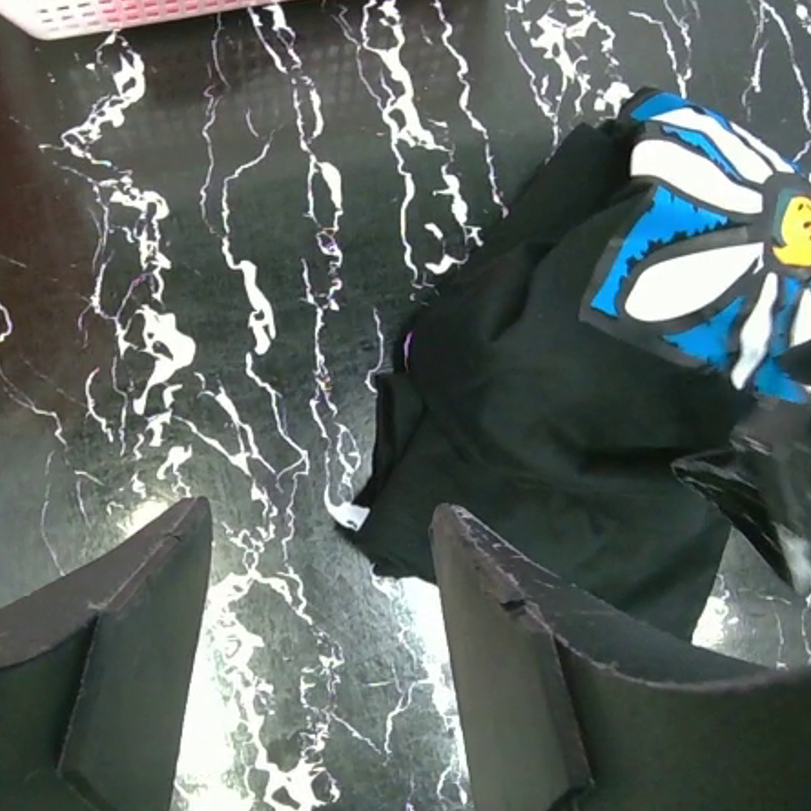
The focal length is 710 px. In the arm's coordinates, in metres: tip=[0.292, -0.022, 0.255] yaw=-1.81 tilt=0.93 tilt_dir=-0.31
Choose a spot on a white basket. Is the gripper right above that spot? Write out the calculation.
White basket: pixel (115, 11)
Where the gripper would land: (279, 490)
Error right in the picture ≈ -0.091 m
Error up in the picture ≈ 0.246 m
Picture right, in the arm's axes = (cos(yaw), sin(yaw)) = (cos(-1.81), sin(-1.81)) = (-0.237, -0.972)
Picture up, in the arm's axes = (-sin(yaw), cos(yaw)) = (0.972, -0.237)
Move = error right * picture right + error up * picture up = -0.091 * (-0.237, -0.972) + 0.246 * (0.972, -0.237) = (0.261, 0.030) m
Goal = tip + move = (0.292, -0.022) + (0.261, 0.030) = (0.553, 0.008) m
Distance to move = sqrt(0.261^2 + 0.030^2) = 0.263 m
Lined up (within 0.02 m)? 0.263 >= 0.02, so no
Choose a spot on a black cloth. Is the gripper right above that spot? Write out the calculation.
Black cloth: pixel (520, 416)
Where the gripper would land: (279, 490)
Error right in the picture ≈ 0.111 m
Error up in the picture ≈ 0.038 m
Picture right, in the arm's axes = (cos(yaw), sin(yaw)) = (cos(-1.81), sin(-1.81)) = (-0.237, -0.972)
Picture up, in the arm's axes = (-sin(yaw), cos(yaw)) = (0.972, -0.237)
Move = error right * picture right + error up * picture up = 0.111 * (-0.237, -0.972) + 0.038 * (0.972, -0.237) = (0.011, -0.117) m
Goal = tip + move = (0.292, -0.022) + (0.011, -0.117) = (0.303, -0.139) m
Distance to move = sqrt(0.011^2 + (-0.117)^2) = 0.118 m
Lined up (within 0.02 m)? 0.118 >= 0.02, so no
